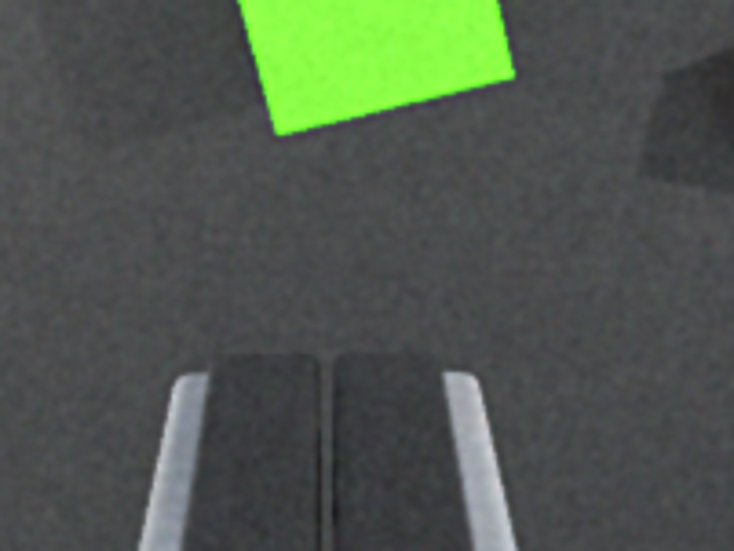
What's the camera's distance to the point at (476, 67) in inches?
about 11.2 in
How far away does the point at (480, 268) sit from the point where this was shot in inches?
about 13.9 in
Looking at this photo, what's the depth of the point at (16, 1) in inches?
about 12.9 in
